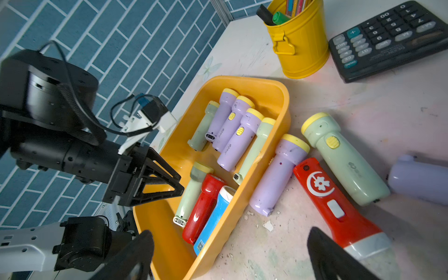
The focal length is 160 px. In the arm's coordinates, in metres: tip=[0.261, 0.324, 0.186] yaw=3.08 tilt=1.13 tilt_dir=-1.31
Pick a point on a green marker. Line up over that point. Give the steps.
Green marker: pixel (278, 18)
Where the gripper would land: (297, 246)
Offset right in the image ≈ 0.065 m, after correcting for the viewing angle (in raw pixels, the point is left of the landing spot)
Offset up in the image ≈ 0.277 m
Image right, in the arm's axes = (cos(yaw), sin(yaw)) = (cos(3.08), sin(3.08)) = (-0.998, 0.062)
Image up, in the arm's axes = (-sin(yaw), cos(yaw)) = (-0.062, -0.998)
Move = offset right × image right + offset up × image up = 0.065 × (-0.998, 0.062) + 0.277 × (-0.062, -0.998) = (-0.082, -0.272) m
New position = tip + move = (0.261, 0.324) + (-0.082, -0.272) = (0.179, 0.052) m
Length of the move = √((-0.082)² + (-0.272)²) = 0.284 m
Already lined up (within 0.02 m)? 0.284 ≥ 0.02, so no
